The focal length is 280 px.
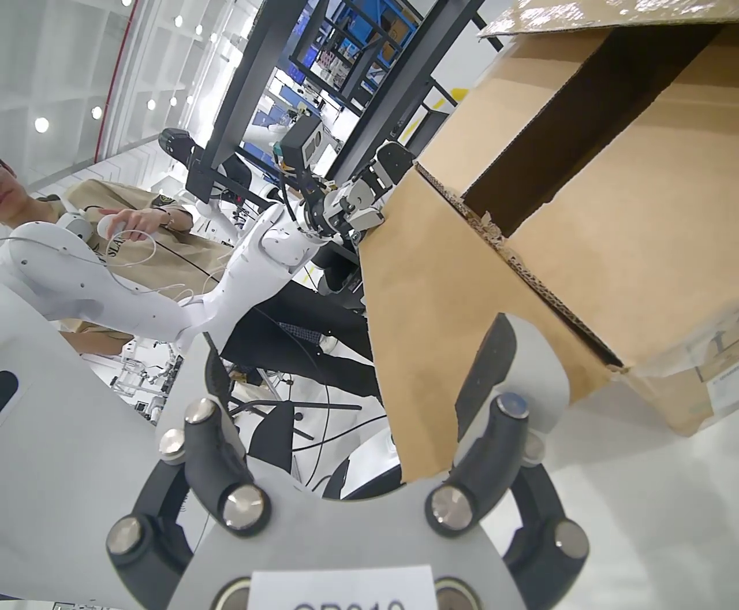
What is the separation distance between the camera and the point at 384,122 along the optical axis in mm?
689

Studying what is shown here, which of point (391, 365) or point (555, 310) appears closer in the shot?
point (555, 310)

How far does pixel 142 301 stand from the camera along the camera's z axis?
0.470 meters

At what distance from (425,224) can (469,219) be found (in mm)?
46

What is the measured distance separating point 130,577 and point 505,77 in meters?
0.380

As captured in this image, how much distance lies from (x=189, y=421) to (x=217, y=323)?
0.533 meters

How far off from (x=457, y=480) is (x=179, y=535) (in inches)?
2.77

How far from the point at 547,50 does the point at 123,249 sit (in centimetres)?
100.3

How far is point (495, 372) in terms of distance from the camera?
8.3cm

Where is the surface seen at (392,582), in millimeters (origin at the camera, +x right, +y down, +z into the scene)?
(5, 48, 46)

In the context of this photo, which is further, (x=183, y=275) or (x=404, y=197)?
(x=183, y=275)

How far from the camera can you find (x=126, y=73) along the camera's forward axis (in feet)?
12.265

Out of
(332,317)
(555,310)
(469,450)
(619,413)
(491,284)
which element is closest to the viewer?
(469,450)

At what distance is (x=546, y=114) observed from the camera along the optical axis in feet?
0.665

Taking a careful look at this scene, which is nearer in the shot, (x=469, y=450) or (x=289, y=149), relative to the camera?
(x=469, y=450)

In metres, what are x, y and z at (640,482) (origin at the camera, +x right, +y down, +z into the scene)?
(0.199, 0.129, 0.184)

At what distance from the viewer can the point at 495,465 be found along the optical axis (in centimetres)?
6.4

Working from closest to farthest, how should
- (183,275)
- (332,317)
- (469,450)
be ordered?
(469,450) < (183,275) < (332,317)

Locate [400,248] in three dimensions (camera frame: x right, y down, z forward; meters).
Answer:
(0.035, -0.052, 0.272)

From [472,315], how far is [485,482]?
120mm

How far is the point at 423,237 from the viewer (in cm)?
24.8

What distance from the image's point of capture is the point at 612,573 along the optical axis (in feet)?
0.572

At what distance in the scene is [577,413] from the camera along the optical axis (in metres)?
0.236
